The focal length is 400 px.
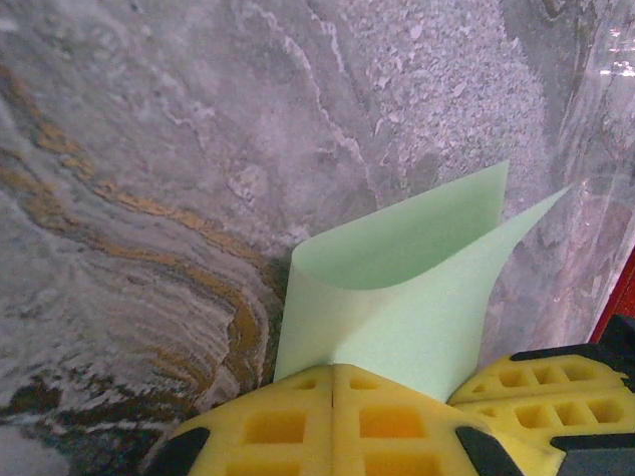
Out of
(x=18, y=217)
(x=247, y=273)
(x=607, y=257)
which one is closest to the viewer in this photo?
(x=18, y=217)

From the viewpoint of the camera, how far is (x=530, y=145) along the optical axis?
0.448 feet

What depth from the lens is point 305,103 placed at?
0.219 feet

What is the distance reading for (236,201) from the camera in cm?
6.3

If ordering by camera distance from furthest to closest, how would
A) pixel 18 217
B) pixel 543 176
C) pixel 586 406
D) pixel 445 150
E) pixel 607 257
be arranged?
pixel 607 257 → pixel 543 176 → pixel 586 406 → pixel 445 150 → pixel 18 217

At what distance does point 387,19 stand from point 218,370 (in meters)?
0.072

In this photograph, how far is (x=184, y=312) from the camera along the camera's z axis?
0.062m

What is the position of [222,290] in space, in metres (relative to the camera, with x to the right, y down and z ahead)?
(-0.016, 0.009, 0.066)

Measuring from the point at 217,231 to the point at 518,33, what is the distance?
10.3 cm

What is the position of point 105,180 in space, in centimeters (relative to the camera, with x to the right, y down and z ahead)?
(-2.7, -0.7, 5.0)

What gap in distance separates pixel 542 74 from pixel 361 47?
8.8 centimetres

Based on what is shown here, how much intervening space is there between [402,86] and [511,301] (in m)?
0.126

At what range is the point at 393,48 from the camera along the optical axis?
0.253 feet

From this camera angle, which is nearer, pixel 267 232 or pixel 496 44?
pixel 267 232

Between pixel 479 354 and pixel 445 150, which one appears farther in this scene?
pixel 479 354

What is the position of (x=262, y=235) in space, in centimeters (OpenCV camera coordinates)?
(-1.0, 0.0, 6.9)

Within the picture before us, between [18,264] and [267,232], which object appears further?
[267,232]

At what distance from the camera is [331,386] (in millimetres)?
78

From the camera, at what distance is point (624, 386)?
137mm

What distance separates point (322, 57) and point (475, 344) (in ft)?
0.430

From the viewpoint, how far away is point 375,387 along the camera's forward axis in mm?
77

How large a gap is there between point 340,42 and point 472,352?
13.2 cm

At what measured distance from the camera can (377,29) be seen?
7.3cm
